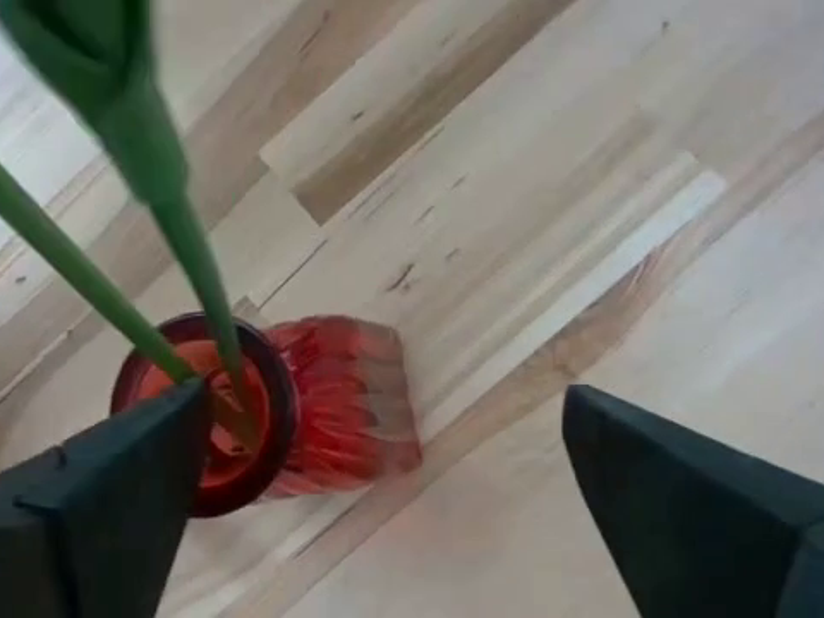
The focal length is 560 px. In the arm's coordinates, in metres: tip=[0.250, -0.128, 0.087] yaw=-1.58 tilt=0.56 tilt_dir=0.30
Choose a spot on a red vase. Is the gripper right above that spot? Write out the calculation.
Red vase: at (332, 412)
Going straight down, the gripper lands at: (422, 413)
Error right in the picture ≈ -0.017 m
Error up in the picture ≈ 0.000 m
Picture right, in the arm's axes = (cos(yaw), sin(yaw)) = (cos(-1.58), sin(-1.58)) = (-0.009, -1.000)
Picture up, in the arm's axes = (-sin(yaw), cos(yaw)) = (1.000, -0.009)
Move = error right × picture right + error up × picture up = -0.017 × (-0.009, -1.000) + 0.000 × (1.000, -0.009) = (0.000, 0.017) m
Goal = tip + move = (0.250, -0.128) + (0.000, 0.017) = (0.250, -0.111) m
Length of the move = √(0.000² + 0.017²) = 0.017 m
Lined up (within 0.02 m)? 0.017 < 0.02, so yes
